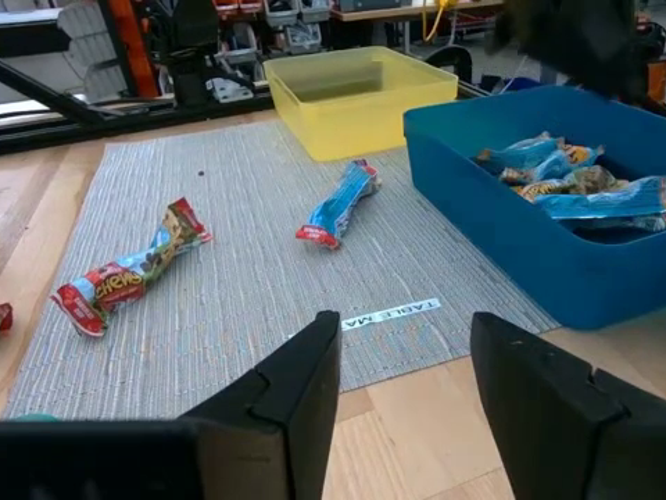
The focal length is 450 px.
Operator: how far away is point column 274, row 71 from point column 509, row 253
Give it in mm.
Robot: 457
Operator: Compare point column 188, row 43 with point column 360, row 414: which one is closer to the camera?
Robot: point column 360, row 414
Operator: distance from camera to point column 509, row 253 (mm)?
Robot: 296
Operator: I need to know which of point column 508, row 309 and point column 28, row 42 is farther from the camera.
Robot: point column 28, row 42
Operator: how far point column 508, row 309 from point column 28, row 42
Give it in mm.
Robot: 4825
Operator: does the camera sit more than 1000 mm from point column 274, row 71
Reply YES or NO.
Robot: NO
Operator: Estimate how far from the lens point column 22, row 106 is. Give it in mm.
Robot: 759
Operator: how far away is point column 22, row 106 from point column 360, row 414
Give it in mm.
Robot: 803
